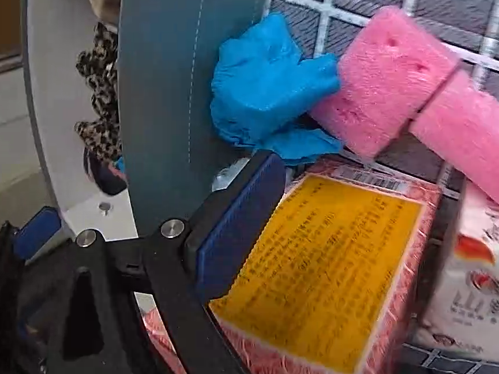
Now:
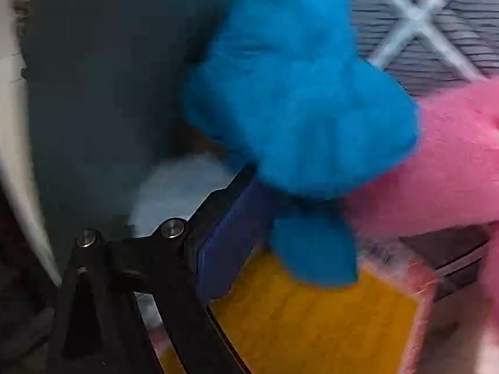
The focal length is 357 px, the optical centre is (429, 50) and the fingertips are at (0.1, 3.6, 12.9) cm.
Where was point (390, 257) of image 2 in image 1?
[392, 184]
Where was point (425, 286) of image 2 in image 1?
[427, 195]
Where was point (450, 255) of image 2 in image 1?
[435, 166]
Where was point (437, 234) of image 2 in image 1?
[401, 145]
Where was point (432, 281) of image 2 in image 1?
[434, 192]
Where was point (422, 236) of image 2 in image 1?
[392, 152]
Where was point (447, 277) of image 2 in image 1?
[446, 186]
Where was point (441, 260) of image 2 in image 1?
[433, 174]
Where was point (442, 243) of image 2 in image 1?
[424, 157]
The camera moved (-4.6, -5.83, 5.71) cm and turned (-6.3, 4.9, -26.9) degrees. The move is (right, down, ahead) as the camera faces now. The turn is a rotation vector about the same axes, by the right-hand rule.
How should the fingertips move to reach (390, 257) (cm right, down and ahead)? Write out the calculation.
Same point in image 1: (392, 184)
Lens distortion: too large to triangulate
Depth ≈ 13.8 cm
Right of the camera ≈ -1.7 cm
Down from the camera ≈ 9.2 cm
From the fingertips = (right, down, depth) - fingertips = (-1.7, 9.2, 13.8) - (0.1, 3.6, 12.9) = (-1.8, 5.6, 0.9) cm
Between the fingers? no
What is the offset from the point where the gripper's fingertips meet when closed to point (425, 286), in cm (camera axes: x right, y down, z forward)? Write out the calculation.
Same point in image 1: (427, 195)
Lens distortion: too large to triangulate
Depth ≈ 13.7 cm
Right of the camera ≈ -0.2 cm
Down from the camera ≈ 10.8 cm
From the fingertips = (right, down, depth) - fingertips = (-0.2, 10.8, 13.7) - (0.1, 3.6, 12.9) = (-0.3, 7.2, 0.8) cm
Between the fingers? no
